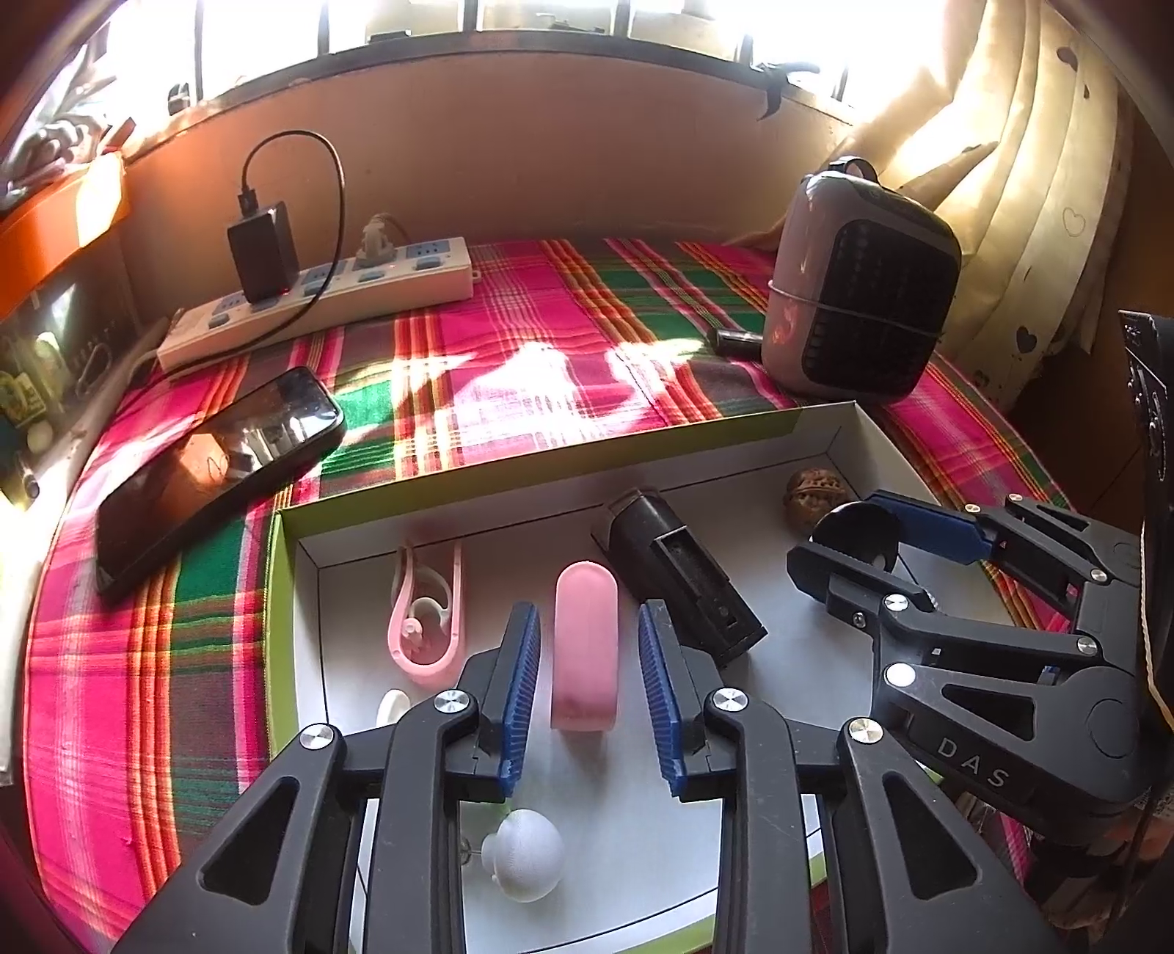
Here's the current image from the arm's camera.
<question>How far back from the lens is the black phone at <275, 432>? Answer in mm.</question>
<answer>Roughly 177 millimeters from the viewpoint.</answer>
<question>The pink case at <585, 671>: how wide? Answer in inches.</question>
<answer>About 0.7 inches.</answer>
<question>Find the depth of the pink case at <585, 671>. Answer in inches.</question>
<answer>Looks like 4.4 inches.</answer>
